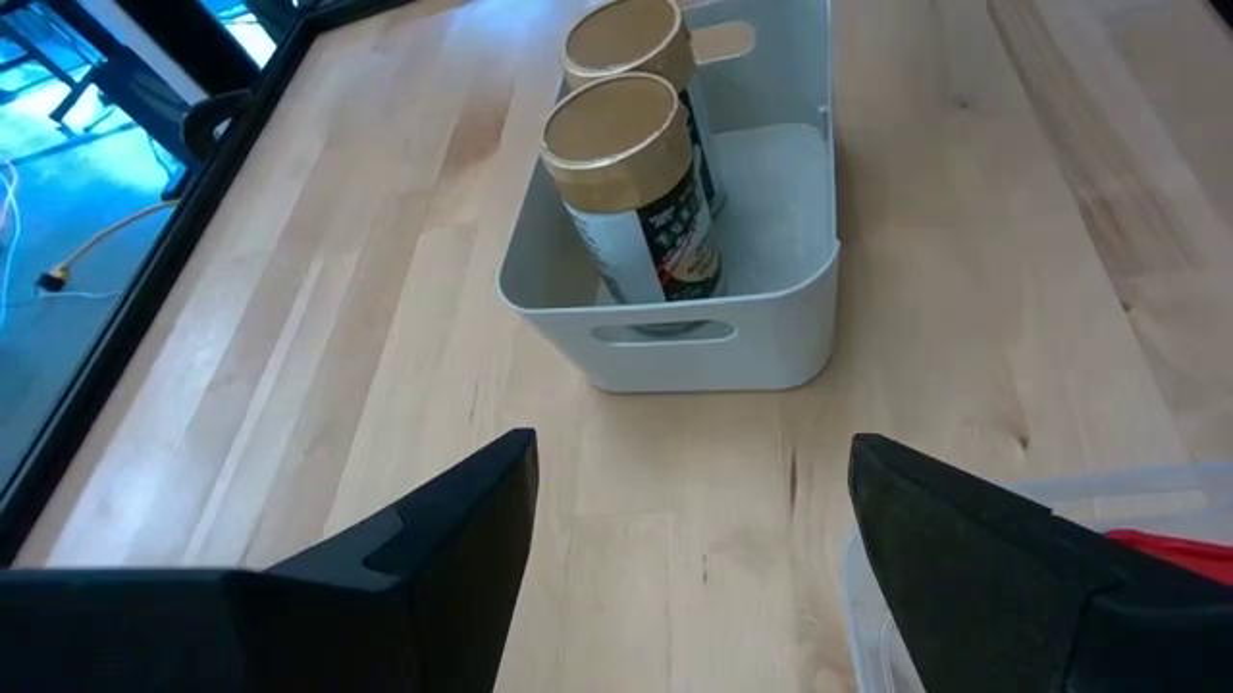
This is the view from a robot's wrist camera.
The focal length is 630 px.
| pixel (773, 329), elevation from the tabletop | 5.5 centimetres |
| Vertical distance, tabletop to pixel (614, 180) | 10.6 centimetres |
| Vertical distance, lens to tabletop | 25.8 centimetres |
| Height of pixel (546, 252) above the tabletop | 5.8 centimetres |
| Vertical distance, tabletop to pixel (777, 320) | 6.2 centimetres |
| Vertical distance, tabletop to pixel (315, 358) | 0.0 centimetres |
